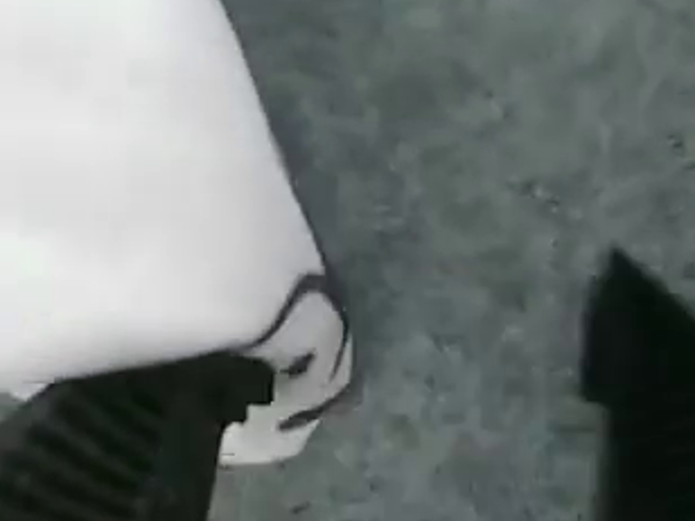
Along the camera's viewing axis, the spot at 409,246 is 16 cm out.
Along the camera's viewing axis, the spot at 371,237 is 16 cm out.
Along the camera's viewing axis, the spot at 522,34 is 15 cm out.
Along the camera's viewing axis, the spot at 434,384 is 17 cm out.
Along the camera's viewing axis, the spot at 490,217 is 16 cm out.
Along the camera's viewing axis, the spot at 346,456 is 18 cm out.
Relative to the camera, the spot at 513,452 sits at a depth of 18 cm.
As the crow flies, the spot at 346,456 to the spot at 371,237 is 4 cm.
